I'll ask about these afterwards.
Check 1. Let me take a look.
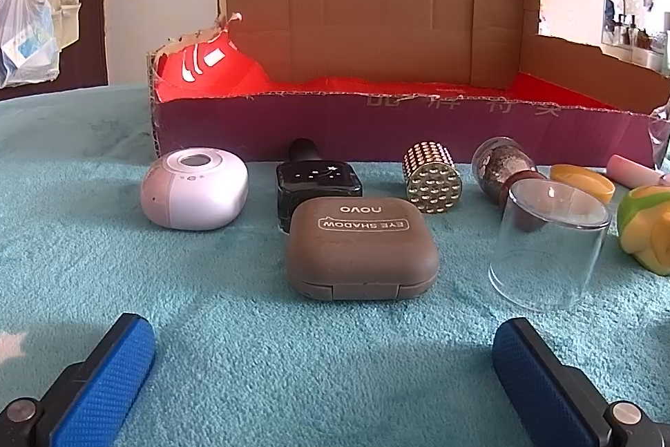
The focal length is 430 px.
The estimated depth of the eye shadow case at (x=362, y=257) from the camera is 0.126m.
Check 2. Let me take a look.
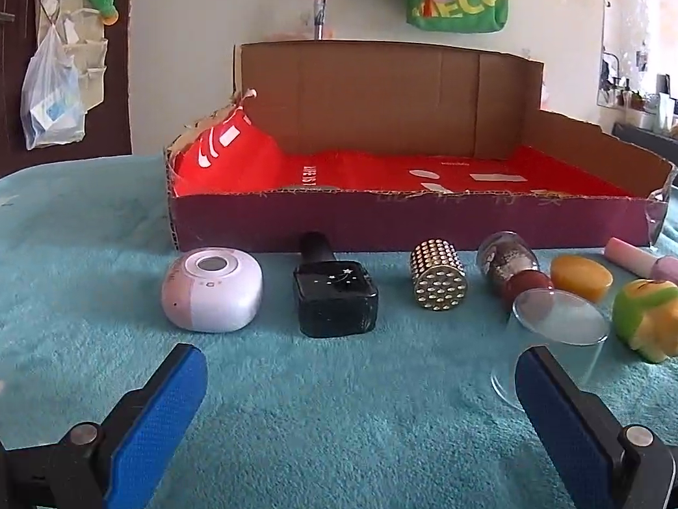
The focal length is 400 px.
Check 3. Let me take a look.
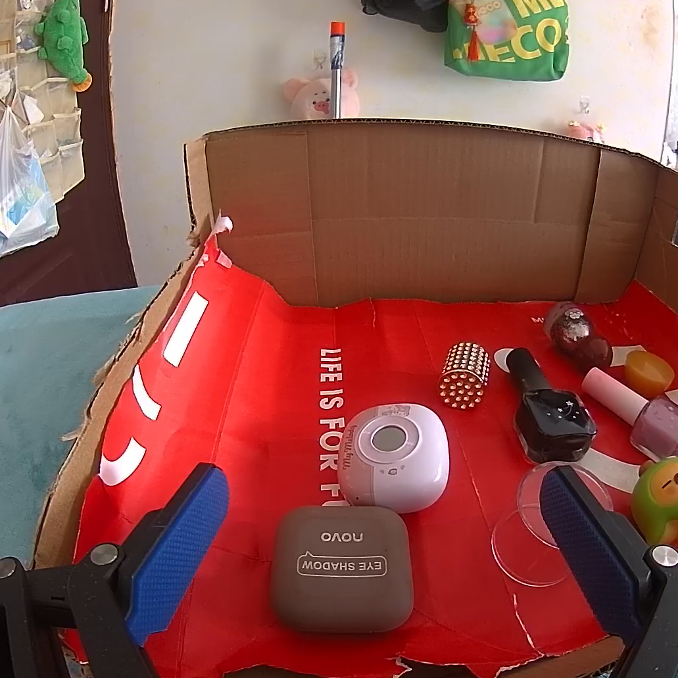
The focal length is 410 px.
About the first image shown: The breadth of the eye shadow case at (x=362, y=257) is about 0.047m.
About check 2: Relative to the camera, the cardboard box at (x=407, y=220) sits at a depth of 0.228m.
